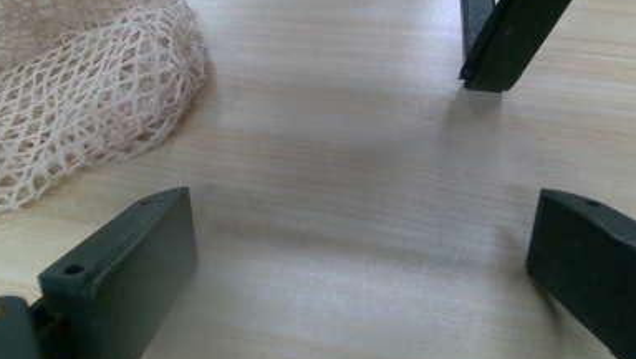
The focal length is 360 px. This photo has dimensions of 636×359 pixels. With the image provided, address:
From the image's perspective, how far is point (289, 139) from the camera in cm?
12.1

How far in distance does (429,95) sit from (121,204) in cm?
10.4

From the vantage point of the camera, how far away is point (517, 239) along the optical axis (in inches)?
4.05

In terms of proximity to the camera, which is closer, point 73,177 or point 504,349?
point 504,349

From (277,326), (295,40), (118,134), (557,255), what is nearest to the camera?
(557,255)

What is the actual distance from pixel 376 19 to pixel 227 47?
6.1 cm

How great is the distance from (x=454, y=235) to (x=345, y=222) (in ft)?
0.106

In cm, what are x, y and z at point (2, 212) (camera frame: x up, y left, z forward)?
(-1.0, 9.7, 11.3)

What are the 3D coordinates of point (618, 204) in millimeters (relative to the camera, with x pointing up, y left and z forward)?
(-8, -92, 106)

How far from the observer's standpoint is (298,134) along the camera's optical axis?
0.122m

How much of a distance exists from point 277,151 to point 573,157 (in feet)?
0.318

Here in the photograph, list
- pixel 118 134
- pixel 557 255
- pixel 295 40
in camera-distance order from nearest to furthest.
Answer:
1. pixel 557 255
2. pixel 118 134
3. pixel 295 40

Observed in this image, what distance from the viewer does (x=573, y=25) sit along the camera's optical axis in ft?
0.460

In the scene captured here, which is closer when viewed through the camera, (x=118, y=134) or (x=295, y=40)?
(x=118, y=134)

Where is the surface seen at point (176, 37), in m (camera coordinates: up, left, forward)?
(0.050, 0.050, 0.128)

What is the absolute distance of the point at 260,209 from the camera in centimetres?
11.0

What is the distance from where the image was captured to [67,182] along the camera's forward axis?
117mm

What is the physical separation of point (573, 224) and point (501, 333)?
1.51 inches

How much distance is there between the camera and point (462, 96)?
0.127 m

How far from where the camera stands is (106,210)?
3.84 inches

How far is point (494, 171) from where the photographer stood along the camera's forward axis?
0.113 meters

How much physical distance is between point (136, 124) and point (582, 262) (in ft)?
0.410

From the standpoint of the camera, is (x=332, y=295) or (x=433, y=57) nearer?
(x=332, y=295)
